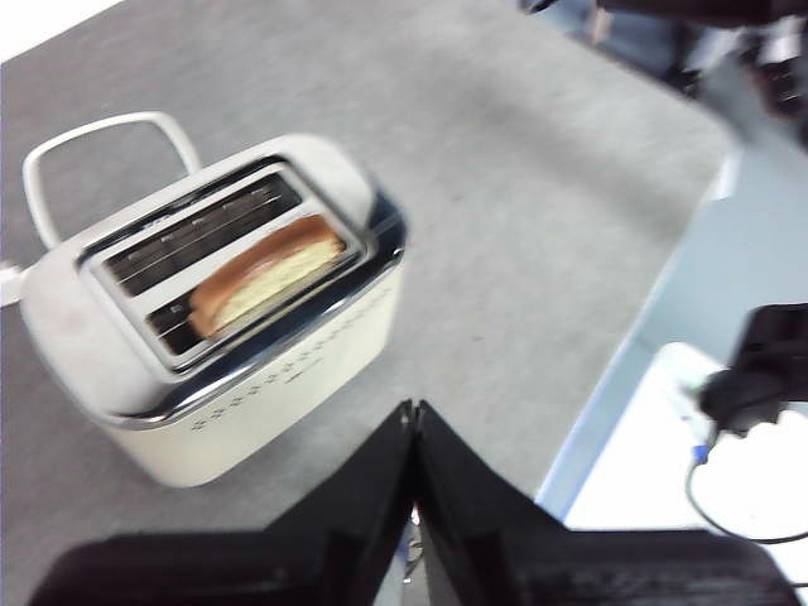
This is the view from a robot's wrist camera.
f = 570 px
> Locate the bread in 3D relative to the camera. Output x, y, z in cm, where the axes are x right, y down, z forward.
(-9.8, -2.2, 38.1)
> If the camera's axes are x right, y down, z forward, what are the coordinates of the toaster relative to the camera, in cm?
(-11.3, 7.0, 40.4)
